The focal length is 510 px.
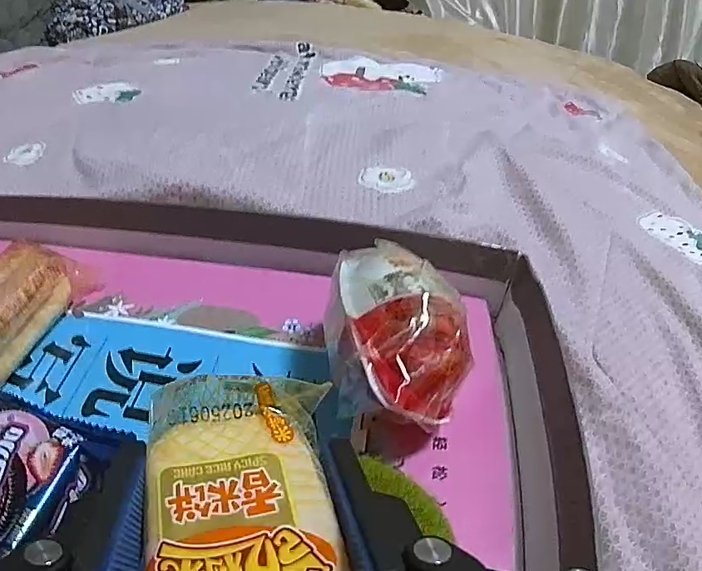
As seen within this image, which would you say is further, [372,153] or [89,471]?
[372,153]

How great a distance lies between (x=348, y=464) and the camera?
0.106 m

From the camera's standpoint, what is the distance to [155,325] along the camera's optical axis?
0.212 meters

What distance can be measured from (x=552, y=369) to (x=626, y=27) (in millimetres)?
2673

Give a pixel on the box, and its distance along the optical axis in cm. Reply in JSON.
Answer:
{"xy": [516, 340], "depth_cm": 22.0}

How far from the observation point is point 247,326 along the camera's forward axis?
0.219 metres

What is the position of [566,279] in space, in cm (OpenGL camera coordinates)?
(12.1, 0.5, -26.8)

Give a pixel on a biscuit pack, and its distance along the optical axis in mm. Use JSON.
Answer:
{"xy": [12, 307], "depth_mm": 178}

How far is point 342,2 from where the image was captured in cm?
153.8

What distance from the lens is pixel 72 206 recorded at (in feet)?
0.795

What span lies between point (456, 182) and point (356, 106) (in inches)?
6.23

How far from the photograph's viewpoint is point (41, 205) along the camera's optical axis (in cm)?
24.1

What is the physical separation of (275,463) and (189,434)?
22mm

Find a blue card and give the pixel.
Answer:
(154, 382)

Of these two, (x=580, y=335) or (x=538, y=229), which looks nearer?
(x=580, y=335)

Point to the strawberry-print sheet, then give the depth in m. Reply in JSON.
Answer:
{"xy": [328, 141], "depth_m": 0.373}

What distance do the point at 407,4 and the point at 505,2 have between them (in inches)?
21.95

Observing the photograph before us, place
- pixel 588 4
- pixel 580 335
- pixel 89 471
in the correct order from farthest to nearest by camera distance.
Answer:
pixel 588 4 → pixel 580 335 → pixel 89 471

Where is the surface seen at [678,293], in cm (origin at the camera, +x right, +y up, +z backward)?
(21.2, -0.1, -27.8)

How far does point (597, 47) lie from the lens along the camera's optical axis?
2142mm

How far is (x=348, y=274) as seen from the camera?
0.602ft
